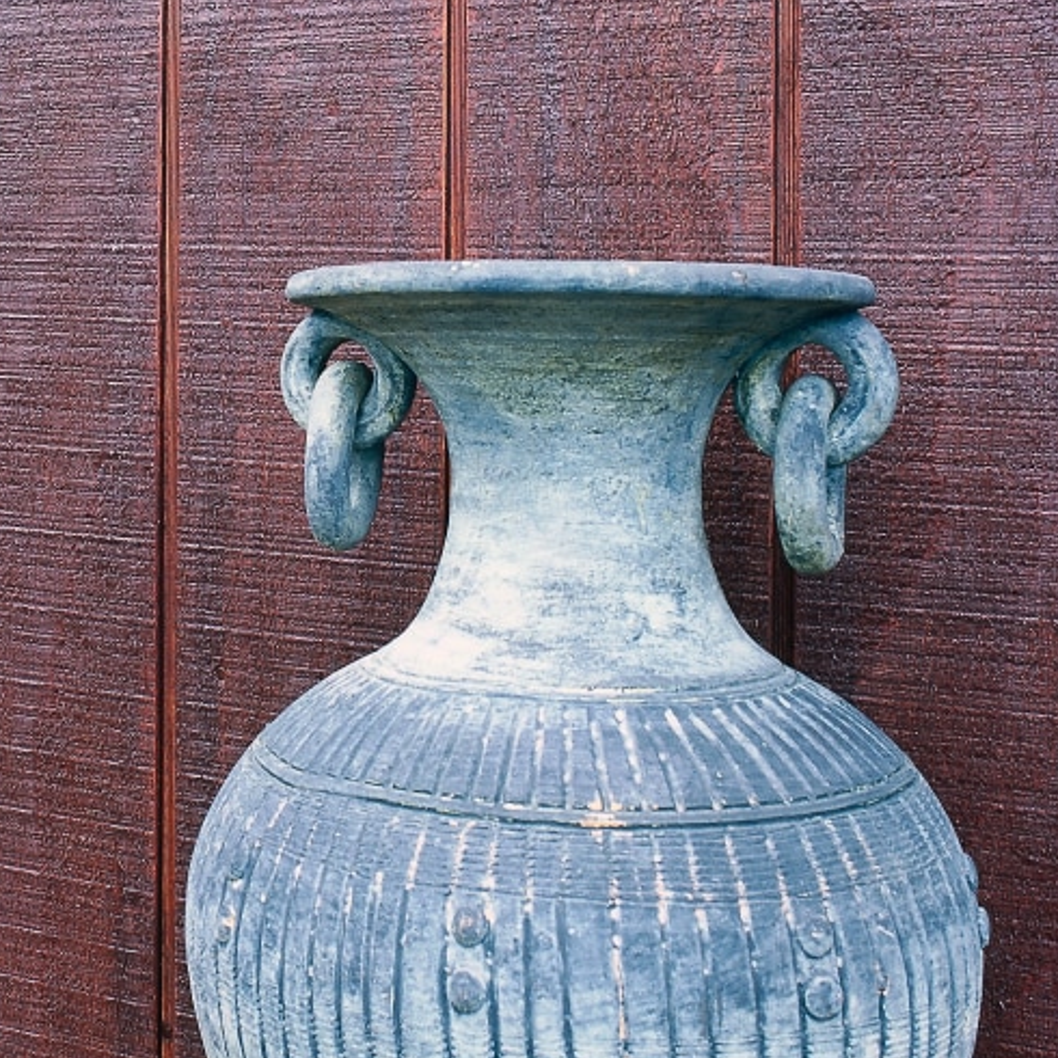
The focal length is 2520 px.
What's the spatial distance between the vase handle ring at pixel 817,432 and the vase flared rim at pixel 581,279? Approximately 5.2 inches.
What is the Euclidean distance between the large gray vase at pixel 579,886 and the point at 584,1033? Approximately 2.1 inches.
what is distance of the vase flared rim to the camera Approximately 38.9 inches.
